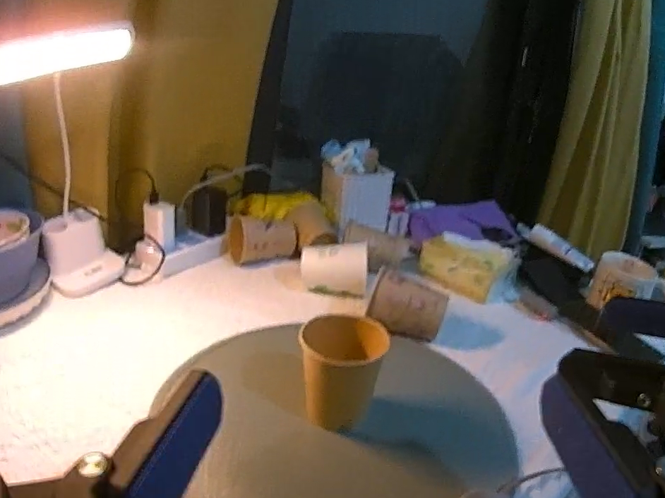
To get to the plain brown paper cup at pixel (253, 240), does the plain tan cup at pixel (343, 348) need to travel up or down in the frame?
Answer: Up.
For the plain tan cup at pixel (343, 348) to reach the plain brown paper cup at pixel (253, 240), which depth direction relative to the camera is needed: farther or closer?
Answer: Farther.
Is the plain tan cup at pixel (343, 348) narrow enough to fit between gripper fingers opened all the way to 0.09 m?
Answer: Yes.
